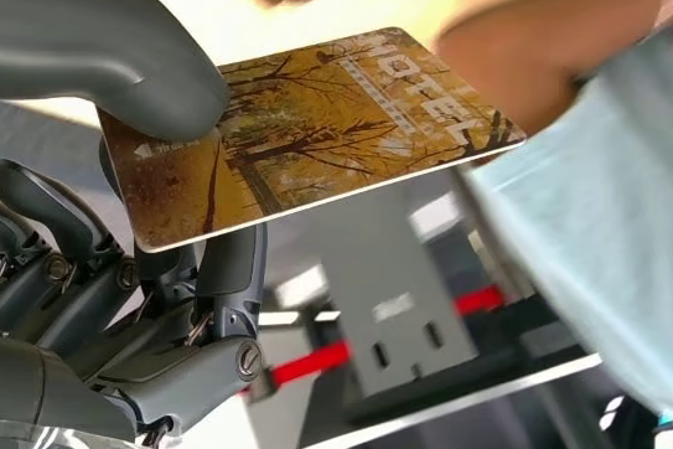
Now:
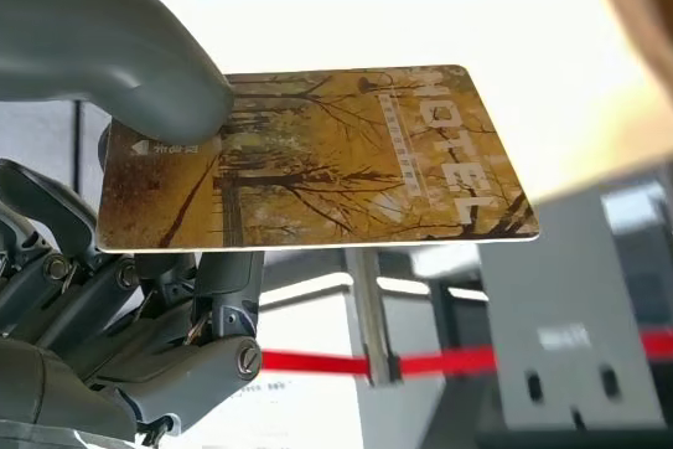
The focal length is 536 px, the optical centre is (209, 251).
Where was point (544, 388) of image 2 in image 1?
[388, 354]
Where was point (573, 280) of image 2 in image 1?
[389, 259]
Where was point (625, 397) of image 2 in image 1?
[445, 341]
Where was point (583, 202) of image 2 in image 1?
[382, 194]
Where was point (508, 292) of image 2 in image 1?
[343, 280]
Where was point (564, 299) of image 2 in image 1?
[386, 275]
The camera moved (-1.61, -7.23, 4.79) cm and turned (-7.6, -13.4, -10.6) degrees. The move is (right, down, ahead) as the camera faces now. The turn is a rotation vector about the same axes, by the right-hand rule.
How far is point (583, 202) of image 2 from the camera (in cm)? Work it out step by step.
Match in image 1: (382, 194)
Lens distortion: small
With the camera's turn undone = (382, 194) rotated by (7.6, 13.4, 10.6) degrees = (556, 160)
Shift in y = 160 - 202 = -42 px
Pixels from centre = 160 - 251 = -91 px
Depth = (focal length × move down - pixels from centre × move ahead) / shift = (536 × (-7.23) - (-91) × 4.79) / (-42) = (-3875.28 - (-435.89)) / (-42) = -3439.39 / (-42) = 81.9 cm
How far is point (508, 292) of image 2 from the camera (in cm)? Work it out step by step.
Match in image 1: (343, 280)
Lens distortion: small
With the camera's turn undone = (343, 280) rotated by (7.6, 13.4, 10.6) degrees = (485, 247)
Shift in y = 247 - 292 = -45 px
Pixels from centre = 247 - 251 = -4 px
Depth = (focal length × move down - pixels from centre × move ahead) / shift = (536 × (-7.23) - (-4) × 4.79) / (-45) = (-3875.28 - (-19.16)) / (-45) = -3856.12 / (-45) = 85.7 cm
